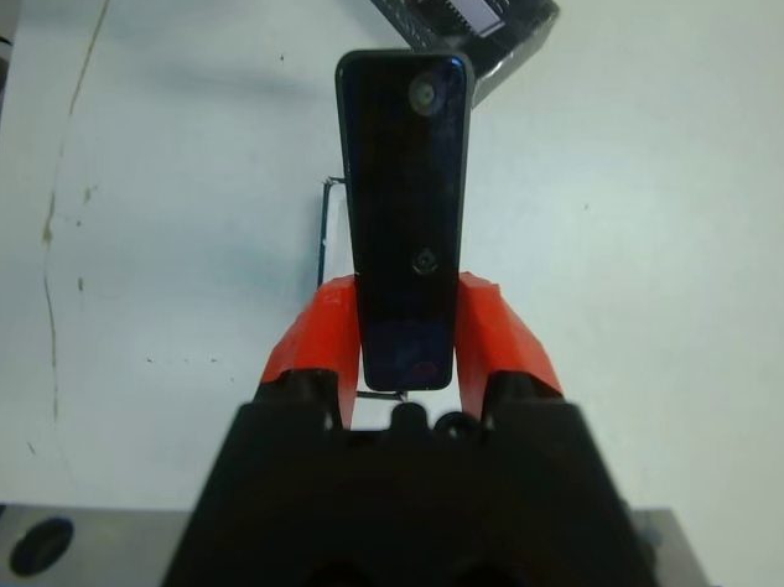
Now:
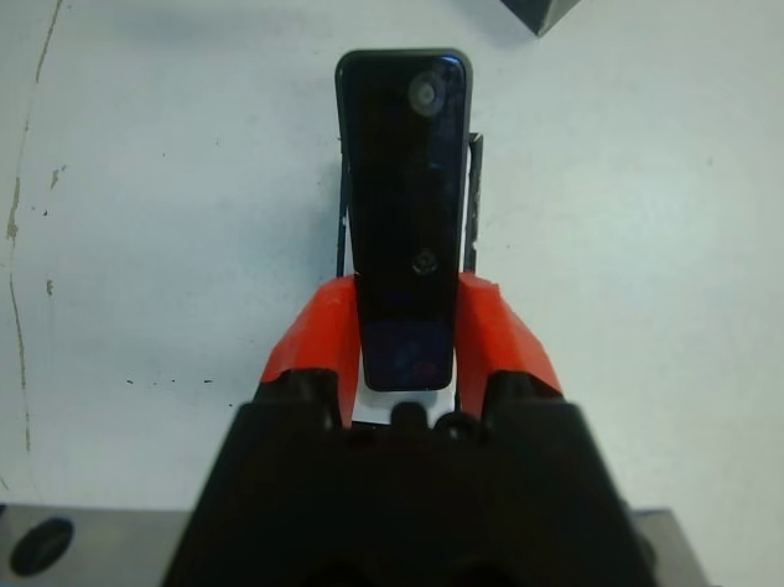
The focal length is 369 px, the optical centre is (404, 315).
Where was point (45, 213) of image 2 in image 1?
[78, 224]
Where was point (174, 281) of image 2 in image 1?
[187, 283]
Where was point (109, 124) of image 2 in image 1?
[136, 155]
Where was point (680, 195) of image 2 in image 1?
[573, 231]
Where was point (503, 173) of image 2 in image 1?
hidden
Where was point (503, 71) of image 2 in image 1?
hidden
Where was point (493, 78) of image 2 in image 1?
hidden
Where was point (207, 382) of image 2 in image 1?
[214, 361]
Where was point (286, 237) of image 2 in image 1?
[280, 251]
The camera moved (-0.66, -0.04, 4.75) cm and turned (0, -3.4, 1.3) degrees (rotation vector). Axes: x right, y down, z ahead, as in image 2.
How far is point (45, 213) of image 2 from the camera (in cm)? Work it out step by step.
Match in image 1: (78, 224)
Lens distortion: too large to triangulate
Depth by eye: about 16.0 cm
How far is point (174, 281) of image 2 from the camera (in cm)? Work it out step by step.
Match in image 1: (187, 283)
Lens distortion: small
With the camera's turn undone = (187, 283) rotated by (0, 3.4, -1.3) degrees = (215, 289)
Disparity in x = 215 - 174 = 41 px
Pixels from centre = 215 - 404 = -189 px
Depth = (focal length * move right - pixels from centre * move ahead) / disparity = (369 * (-0.66) - (-189) * 4.75) / 41 = (-243.54 - (-897.75)) / 41 = 654.21 / 41 = 16.0 cm
